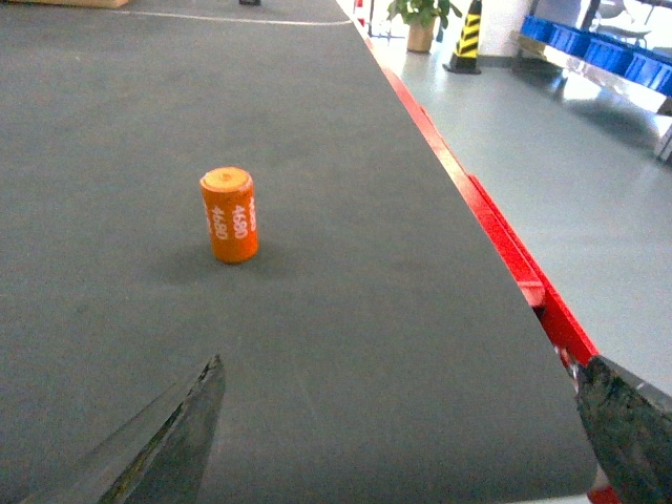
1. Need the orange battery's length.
It comes to about 8.6 cm.
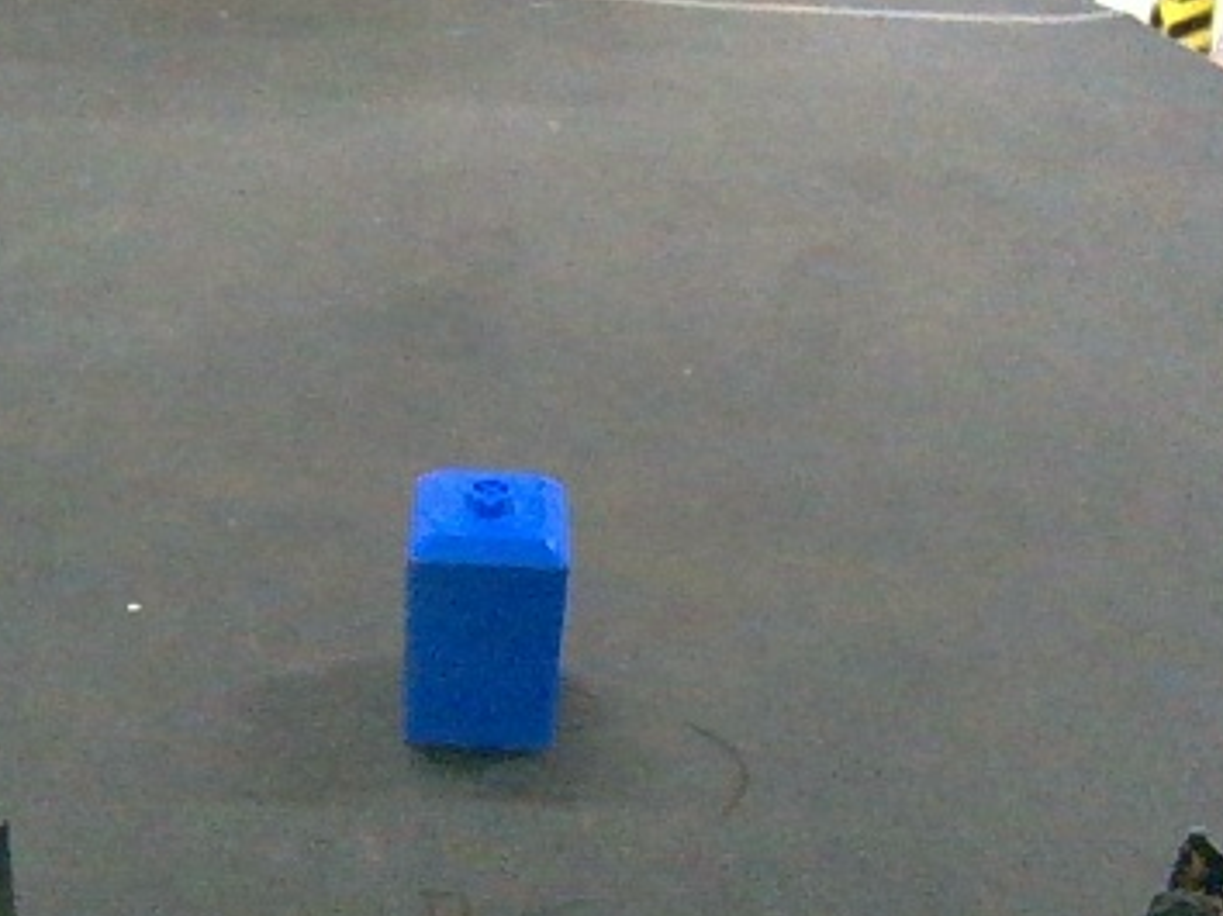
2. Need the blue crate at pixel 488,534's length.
It comes to about 8.2 cm.
